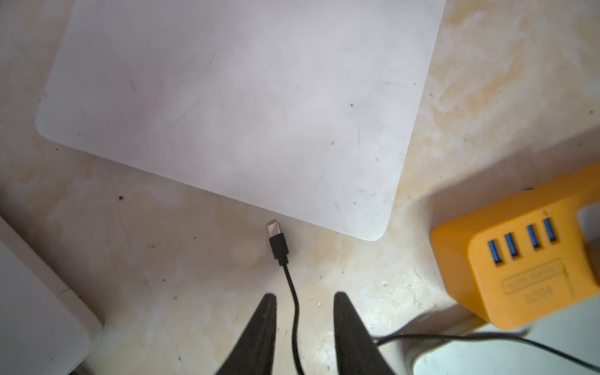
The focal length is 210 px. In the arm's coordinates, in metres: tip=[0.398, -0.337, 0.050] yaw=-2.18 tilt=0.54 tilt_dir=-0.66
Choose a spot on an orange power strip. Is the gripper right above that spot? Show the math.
Orange power strip: at (520, 266)
Spot straight below the gripper: (300, 274)
Gap right in the picture ≈ 0.113 m
Gap up in the picture ≈ 0.012 m
Picture right, in the arm's axes = (cos(yaw), sin(yaw)) = (cos(-2.18), sin(-2.18)) = (-0.572, -0.820)
Picture up, in the arm's axes = (-sin(yaw), cos(yaw)) = (0.820, -0.572)
Move = gap right × picture right + gap up × picture up = 0.113 × (-0.572, -0.820) + 0.012 × (0.820, -0.572) = (-0.055, -0.100) m
Goal = tip + move = (0.398, -0.337) + (-0.055, -0.100) = (0.343, -0.437) m
Length of the move = √((-0.055)² + (-0.100)²) = 0.114 m
Lined up (within 0.02 m)? 0.114 ≥ 0.02, so no
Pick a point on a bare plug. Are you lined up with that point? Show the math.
Bare plug: at (277, 238)
Spot straight below the gripper: (300, 274)
Gap right in the picture ≈ -0.015 m
Gap up in the picture ≈ 0.023 m
Picture right, in the arm's axes = (cos(yaw), sin(yaw)) = (cos(-2.18), sin(-2.18)) = (-0.572, -0.820)
Picture up, in the arm's axes = (-sin(yaw), cos(yaw)) = (0.820, -0.572)
Move = gap right × picture right + gap up × picture up = -0.015 × (-0.572, -0.820) + 0.023 × (0.820, -0.572) = (0.027, -0.001) m
Goal = tip + move = (0.398, -0.337) + (0.027, -0.001) = (0.425, -0.338) m
Length of the move = √(0.027² + (-0.001)²) = 0.027 m
Lined up (within 0.02 m)? 0.027 ≥ 0.02, so no
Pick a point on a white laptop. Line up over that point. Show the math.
White laptop: at (243, 113)
Spot straight below the gripper: (300, 274)
Gap right in the picture ≈ -0.032 m
Gap up in the picture ≈ 0.092 m
Picture right, in the arm's axes = (cos(yaw), sin(yaw)) = (cos(-2.18), sin(-2.18)) = (-0.572, -0.820)
Picture up, in the arm's axes = (-sin(yaw), cos(yaw)) = (0.820, -0.572)
Move = gap right × picture right + gap up × picture up = -0.032 × (-0.572, -0.820) + 0.092 × (0.820, -0.572) = (0.094, -0.026) m
Goal = tip + move = (0.398, -0.337) + (0.094, -0.026) = (0.492, -0.363) m
Length of the move = √(0.094² + (-0.026)²) = 0.098 m
Lined up before moving (within 0.02 m)? 0.098 ≥ 0.02, so no
